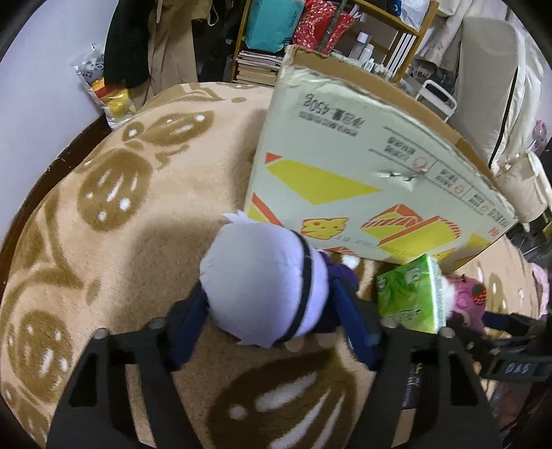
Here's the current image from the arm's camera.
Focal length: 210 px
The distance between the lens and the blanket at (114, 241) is 5 inches.
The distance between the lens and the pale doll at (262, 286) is 3 inches.
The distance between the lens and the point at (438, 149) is 3 inches.
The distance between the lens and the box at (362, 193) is 4 inches.
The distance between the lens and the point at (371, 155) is 3 inches.
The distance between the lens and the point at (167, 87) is 27 inches.
